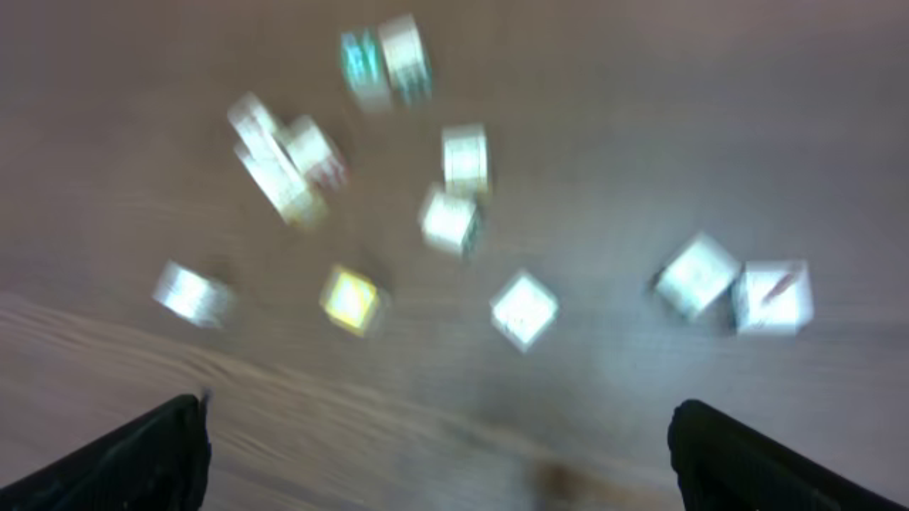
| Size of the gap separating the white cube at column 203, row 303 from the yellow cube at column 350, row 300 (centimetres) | 7.5 cm |
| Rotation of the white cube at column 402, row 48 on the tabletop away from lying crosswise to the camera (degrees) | 71° |
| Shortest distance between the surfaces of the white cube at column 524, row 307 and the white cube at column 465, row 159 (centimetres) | 6.3 cm |
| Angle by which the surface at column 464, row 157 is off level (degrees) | 2° |
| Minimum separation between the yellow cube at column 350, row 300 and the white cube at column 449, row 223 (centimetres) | 4.8 cm |
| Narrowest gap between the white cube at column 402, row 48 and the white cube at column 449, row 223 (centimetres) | 8.4 cm |
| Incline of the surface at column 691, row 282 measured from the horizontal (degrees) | 2° |
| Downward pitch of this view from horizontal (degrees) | 71° |
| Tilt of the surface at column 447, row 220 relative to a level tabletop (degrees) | 4° |
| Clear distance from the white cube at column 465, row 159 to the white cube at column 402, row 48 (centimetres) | 4.4 cm |
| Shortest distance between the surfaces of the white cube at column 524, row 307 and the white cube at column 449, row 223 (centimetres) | 3.9 cm |
